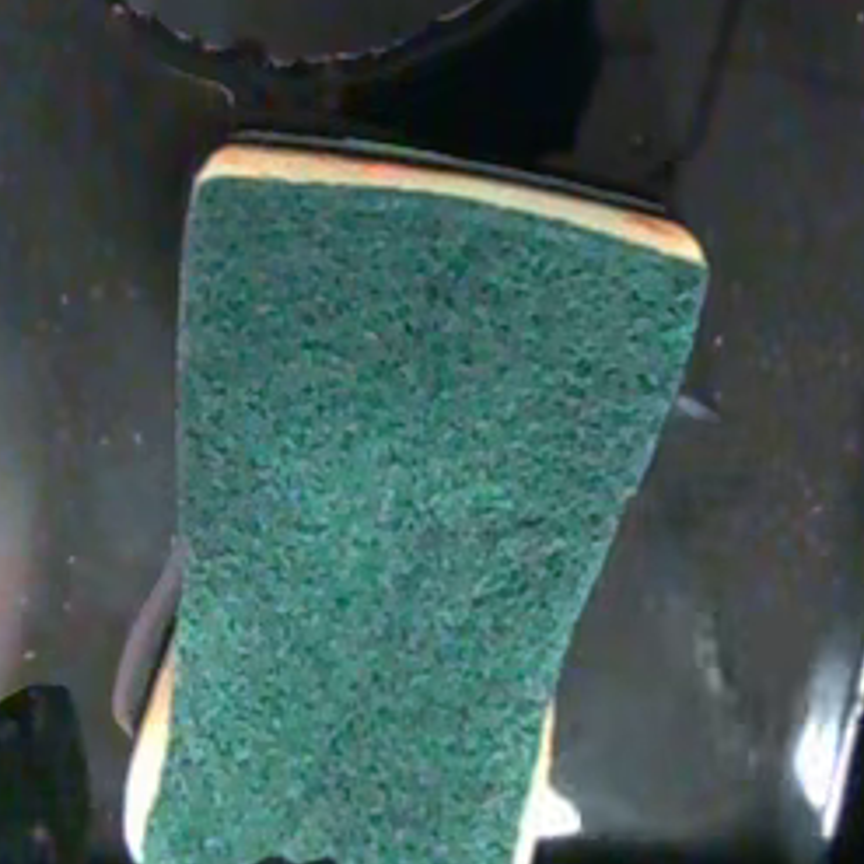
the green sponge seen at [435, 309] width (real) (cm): 4.7
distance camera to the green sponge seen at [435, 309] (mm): 120
